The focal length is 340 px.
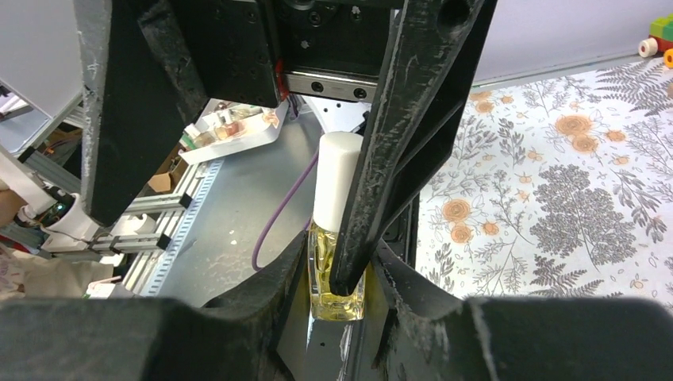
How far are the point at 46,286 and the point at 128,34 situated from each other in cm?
94.1

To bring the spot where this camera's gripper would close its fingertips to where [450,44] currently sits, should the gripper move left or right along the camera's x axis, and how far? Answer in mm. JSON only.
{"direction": "right", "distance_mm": 29}

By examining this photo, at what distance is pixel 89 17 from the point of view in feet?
0.358

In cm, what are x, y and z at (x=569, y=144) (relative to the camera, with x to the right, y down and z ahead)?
(33.5, -7.3, 49.5)

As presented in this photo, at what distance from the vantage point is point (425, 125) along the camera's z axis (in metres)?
0.112

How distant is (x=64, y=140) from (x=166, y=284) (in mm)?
2533

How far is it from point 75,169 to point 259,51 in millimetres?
2689

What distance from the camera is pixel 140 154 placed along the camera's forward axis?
13.0 cm

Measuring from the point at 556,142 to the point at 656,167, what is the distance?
0.385 ft

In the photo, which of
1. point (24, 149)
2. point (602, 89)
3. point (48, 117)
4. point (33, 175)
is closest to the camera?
point (602, 89)

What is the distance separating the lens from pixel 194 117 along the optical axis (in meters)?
0.158

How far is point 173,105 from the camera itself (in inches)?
5.60

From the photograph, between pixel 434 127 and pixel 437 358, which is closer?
pixel 437 358

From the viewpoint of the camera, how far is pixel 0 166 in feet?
2.207

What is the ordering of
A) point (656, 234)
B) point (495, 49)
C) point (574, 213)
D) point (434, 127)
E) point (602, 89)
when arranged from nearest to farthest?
point (434, 127) → point (656, 234) → point (574, 213) → point (602, 89) → point (495, 49)

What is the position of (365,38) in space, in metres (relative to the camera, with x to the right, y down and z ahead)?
(0.011, -0.065, 0.142)

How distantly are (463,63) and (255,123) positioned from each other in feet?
2.396

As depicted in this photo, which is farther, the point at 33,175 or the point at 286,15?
the point at 33,175

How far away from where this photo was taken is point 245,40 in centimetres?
13.8

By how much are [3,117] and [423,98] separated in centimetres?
313.1

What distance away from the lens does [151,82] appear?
129mm

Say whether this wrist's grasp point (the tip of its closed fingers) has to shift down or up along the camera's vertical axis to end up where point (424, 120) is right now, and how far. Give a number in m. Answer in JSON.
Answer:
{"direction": "up", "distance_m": 0.043}

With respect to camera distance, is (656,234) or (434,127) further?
(656,234)

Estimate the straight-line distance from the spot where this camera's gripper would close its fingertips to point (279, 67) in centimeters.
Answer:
7.8

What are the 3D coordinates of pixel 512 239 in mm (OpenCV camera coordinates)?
(225, 59, 446)

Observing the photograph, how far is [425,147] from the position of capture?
0.131m

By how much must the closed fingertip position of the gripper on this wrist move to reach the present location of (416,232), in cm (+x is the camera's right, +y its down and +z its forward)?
(11.4, 3.9, 35.9)
